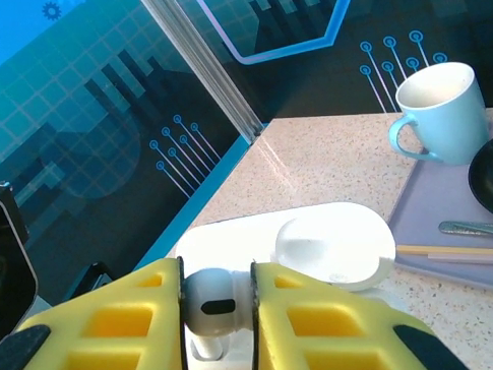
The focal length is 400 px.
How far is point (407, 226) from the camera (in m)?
0.45
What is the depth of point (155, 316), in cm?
6.6
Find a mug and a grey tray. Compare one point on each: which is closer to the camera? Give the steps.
Mug: pixel (452, 101), depth ≈ 41.4 cm
Grey tray: pixel (434, 195), depth ≈ 46.2 cm
Compare the depths: 41.4 < 46.2
Answer: mug
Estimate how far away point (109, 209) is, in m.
0.72
